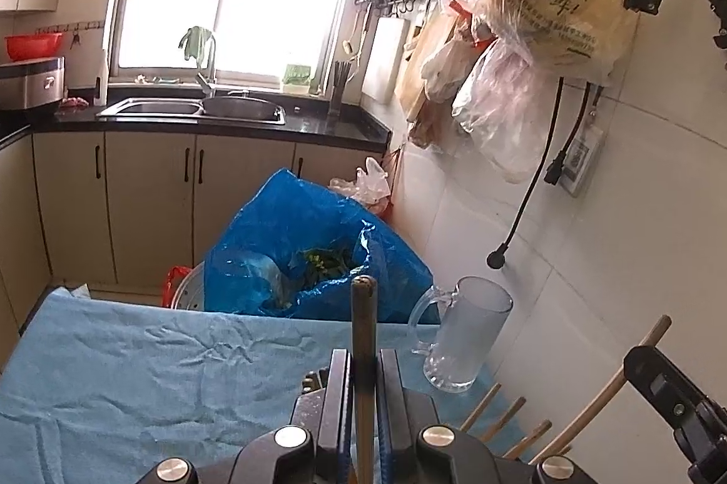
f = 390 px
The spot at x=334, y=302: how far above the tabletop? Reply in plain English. It's 0.0 cm up.
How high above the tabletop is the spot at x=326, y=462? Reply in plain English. Its height is 30.9 cm.
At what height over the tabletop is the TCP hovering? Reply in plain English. The drop is 28.9 cm.
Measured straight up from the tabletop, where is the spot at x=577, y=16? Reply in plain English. Its height is 53.2 cm.
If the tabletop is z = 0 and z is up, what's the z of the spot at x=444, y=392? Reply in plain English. Its height is 0.0 cm.
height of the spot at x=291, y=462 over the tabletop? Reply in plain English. It's 30.8 cm up.
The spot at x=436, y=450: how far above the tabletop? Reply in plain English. Its height is 31.7 cm.
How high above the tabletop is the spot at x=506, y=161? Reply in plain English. Its height is 27.7 cm.
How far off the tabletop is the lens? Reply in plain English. It's 38.3 cm up.
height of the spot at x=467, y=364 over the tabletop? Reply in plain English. It's 4.9 cm up.
